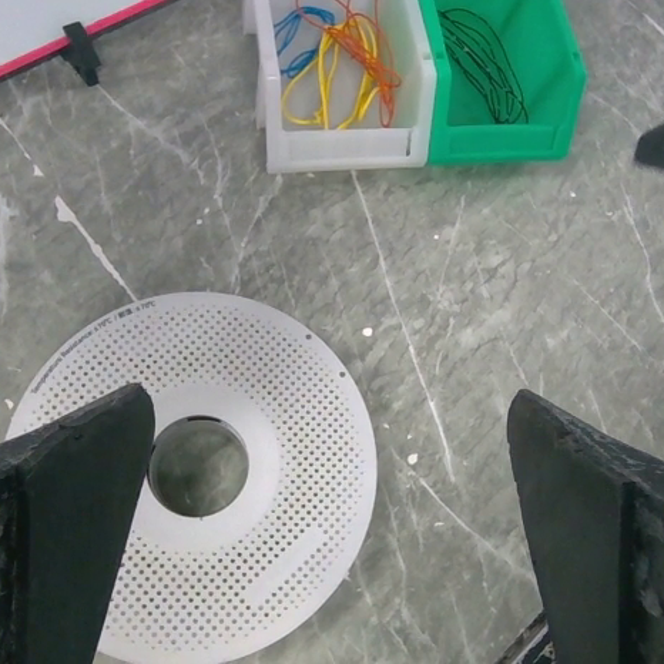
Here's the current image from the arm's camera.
**Question:** As seen from the camera, a string stretched from the gripper to the white perforated spool would run in which direction, left or right?
**Answer:** Left.

**Question:** To bring the white perforated spool to the middle of the view, should the viewport pan left or right?
**Answer:** Left.

